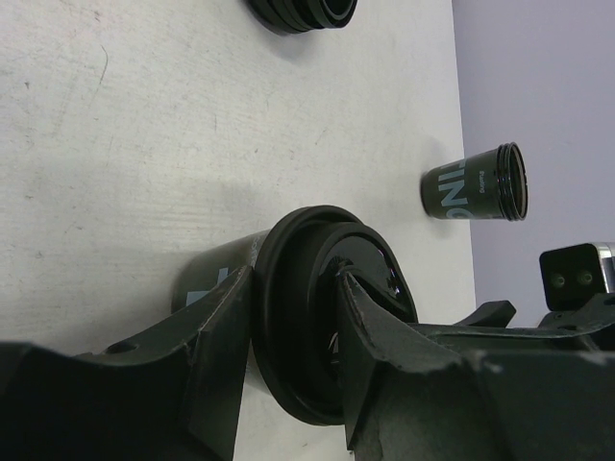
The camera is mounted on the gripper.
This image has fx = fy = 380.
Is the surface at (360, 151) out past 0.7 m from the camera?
no

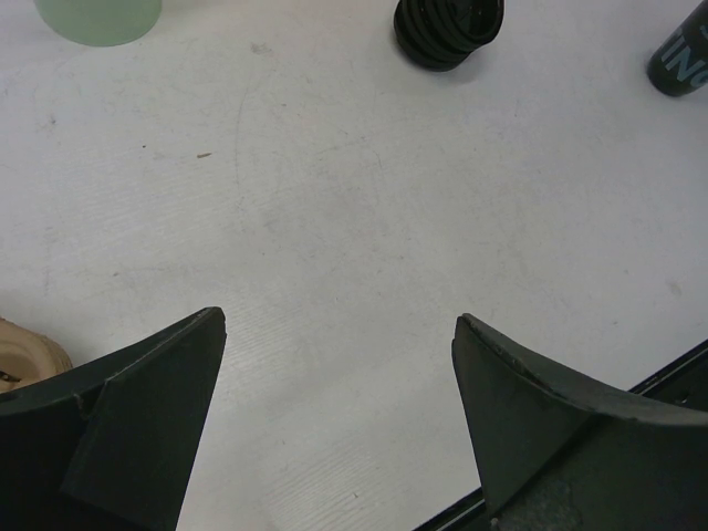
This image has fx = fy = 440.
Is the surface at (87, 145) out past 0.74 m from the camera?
no

